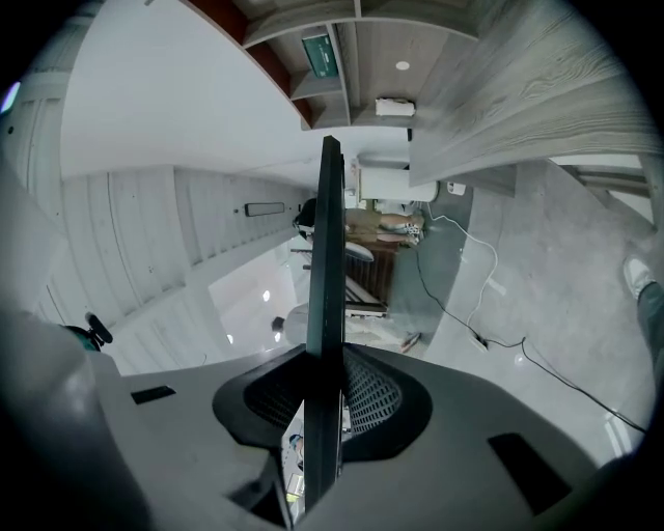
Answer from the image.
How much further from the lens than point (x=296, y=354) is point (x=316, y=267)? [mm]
24 mm

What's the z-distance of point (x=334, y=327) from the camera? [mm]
100 mm

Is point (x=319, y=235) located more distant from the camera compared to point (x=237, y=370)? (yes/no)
Yes

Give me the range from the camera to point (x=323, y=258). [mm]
110 mm

